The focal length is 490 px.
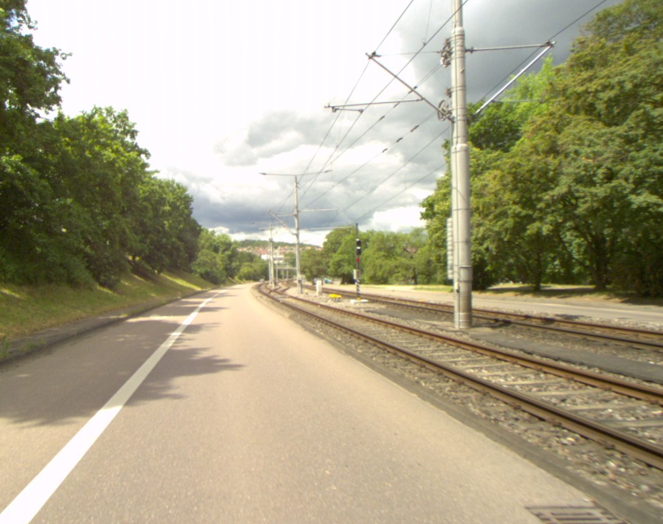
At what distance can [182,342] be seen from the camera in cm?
1277

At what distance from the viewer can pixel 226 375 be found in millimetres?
8304

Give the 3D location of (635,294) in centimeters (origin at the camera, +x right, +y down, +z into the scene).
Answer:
(1294, 153, 2571)

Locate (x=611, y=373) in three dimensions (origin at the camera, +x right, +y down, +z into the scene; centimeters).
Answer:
(393, 167, 835)

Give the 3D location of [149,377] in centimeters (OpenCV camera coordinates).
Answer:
(-324, 203, 807)

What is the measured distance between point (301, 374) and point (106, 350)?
5.73 meters

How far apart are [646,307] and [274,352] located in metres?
16.6

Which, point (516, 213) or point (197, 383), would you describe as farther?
point (516, 213)

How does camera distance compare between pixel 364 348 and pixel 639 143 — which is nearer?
pixel 364 348

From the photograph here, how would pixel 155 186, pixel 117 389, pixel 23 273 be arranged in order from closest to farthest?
pixel 117 389
pixel 23 273
pixel 155 186

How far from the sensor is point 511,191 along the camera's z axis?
28689 millimetres

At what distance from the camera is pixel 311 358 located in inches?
399

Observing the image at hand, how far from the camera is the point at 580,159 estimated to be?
2203cm

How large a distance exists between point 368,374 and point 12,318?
12.1 m

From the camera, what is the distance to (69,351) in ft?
35.8

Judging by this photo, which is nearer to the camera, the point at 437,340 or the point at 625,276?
the point at 437,340

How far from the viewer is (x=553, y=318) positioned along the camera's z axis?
17.0 meters

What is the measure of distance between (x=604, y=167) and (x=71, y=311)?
22.1m

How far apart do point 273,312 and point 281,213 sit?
70.2ft

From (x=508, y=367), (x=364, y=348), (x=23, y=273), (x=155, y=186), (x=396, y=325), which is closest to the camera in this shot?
(x=508, y=367)

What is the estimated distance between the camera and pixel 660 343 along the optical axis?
466 inches

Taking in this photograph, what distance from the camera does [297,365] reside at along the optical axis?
9470 millimetres

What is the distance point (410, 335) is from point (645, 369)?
209 inches
